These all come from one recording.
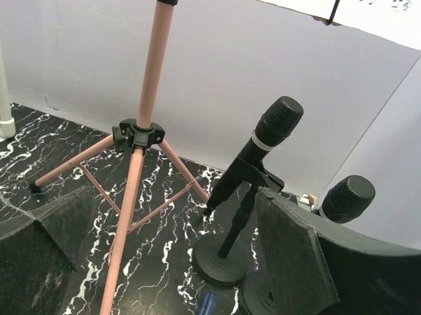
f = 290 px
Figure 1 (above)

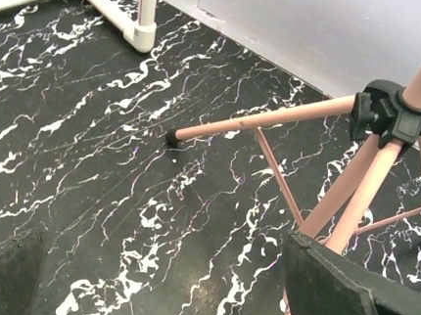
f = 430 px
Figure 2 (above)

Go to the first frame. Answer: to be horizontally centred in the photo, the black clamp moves right.
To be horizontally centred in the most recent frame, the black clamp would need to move left.
